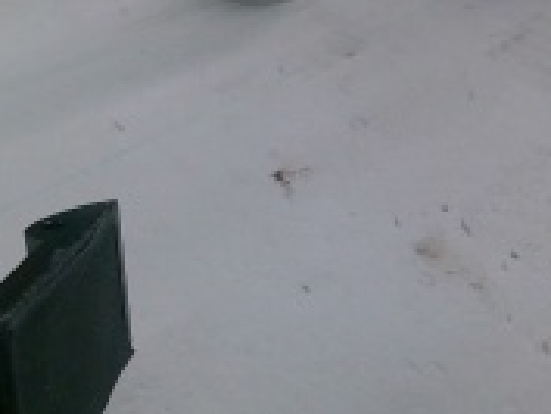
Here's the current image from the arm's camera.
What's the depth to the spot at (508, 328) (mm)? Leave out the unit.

177

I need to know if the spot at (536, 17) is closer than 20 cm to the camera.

No

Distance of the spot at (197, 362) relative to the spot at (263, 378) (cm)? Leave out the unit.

1.6

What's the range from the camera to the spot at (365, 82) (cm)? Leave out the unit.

25.1

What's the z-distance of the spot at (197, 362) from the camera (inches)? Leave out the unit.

6.5

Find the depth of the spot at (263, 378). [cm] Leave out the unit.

16.3

